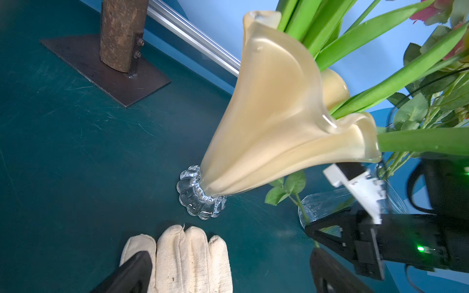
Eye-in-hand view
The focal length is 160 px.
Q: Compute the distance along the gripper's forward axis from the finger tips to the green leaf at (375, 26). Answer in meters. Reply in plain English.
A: The approach-axis offset between the TCP and the green leaf at (375, 26) is 0.11 meters.
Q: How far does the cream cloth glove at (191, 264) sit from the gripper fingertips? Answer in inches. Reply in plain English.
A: The cream cloth glove at (191, 264) lies roughly 6 inches from the fingertips.
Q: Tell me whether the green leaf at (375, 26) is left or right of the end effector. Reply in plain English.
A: The green leaf at (375, 26) lies to the gripper's right.
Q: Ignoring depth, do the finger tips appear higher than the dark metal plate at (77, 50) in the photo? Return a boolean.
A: False.
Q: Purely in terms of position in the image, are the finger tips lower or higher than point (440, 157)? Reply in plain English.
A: In the image, the finger tips appear lower than point (440, 157).
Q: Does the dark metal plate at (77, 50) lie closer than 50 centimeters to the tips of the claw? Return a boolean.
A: True
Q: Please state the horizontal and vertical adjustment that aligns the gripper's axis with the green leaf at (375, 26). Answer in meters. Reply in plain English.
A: The sideways and vertical offset from the gripper's axis to the green leaf at (375, 26) is 0.13 meters to the right and 0.12 meters up.
